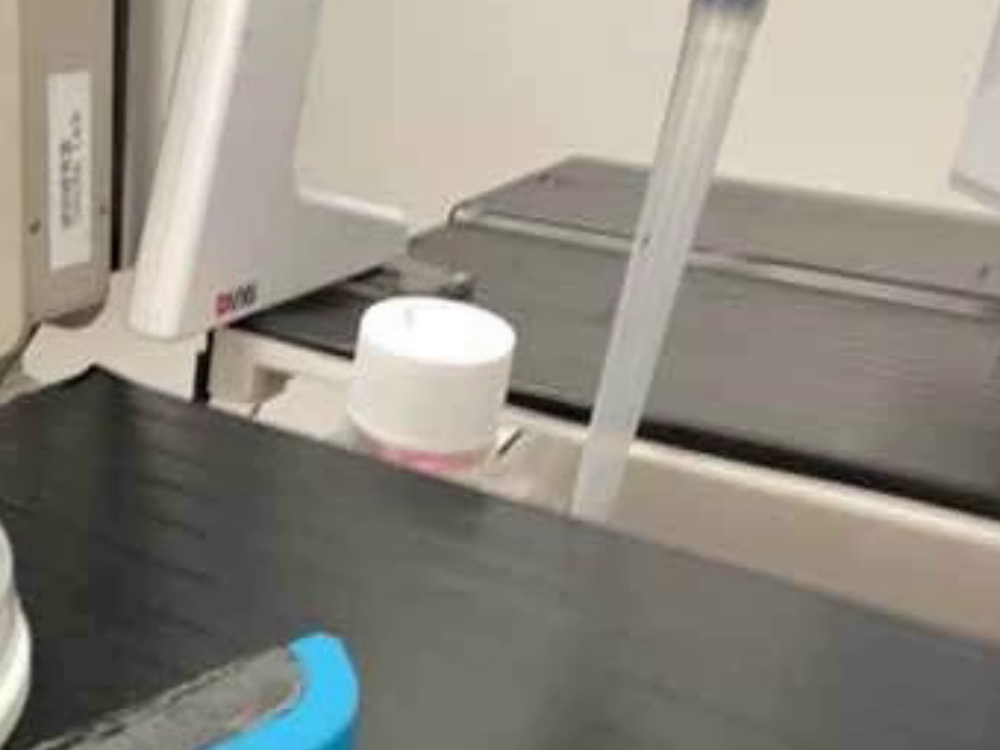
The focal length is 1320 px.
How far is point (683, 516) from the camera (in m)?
0.361
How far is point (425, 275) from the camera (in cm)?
48.6
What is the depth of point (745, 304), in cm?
51.0
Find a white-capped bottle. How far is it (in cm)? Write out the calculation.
Location: (433, 380)
Opposite edges: (350, 368), (503, 397)
Span in pixels = √((503 - 350)² + (397 - 368)²) = 156 px
True span ≈ 3.8 cm
Depth = focal length · true span / span in pixels = 1320 · 3.8 / 156 = 32.2 cm
